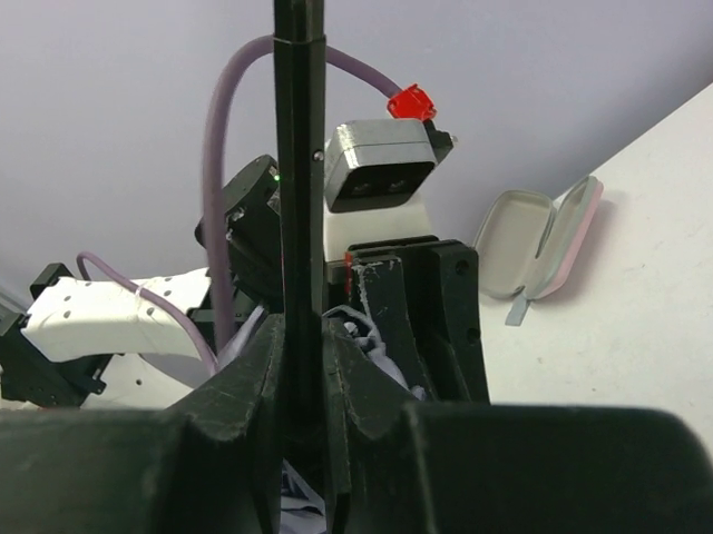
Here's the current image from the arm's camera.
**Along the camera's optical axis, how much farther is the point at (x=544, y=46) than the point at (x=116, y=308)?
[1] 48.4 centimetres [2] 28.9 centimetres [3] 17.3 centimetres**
2

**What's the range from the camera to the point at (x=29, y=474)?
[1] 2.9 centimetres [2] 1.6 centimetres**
1

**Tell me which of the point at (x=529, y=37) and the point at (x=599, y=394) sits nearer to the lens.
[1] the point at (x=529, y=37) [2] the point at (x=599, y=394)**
2

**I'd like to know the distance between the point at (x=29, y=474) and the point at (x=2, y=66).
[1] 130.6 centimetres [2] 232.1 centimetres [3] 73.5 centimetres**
3

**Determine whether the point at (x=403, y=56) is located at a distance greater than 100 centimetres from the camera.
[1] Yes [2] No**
2

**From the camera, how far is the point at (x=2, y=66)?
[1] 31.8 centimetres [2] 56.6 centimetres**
2

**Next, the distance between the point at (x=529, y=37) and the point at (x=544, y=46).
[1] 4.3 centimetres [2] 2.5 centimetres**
2

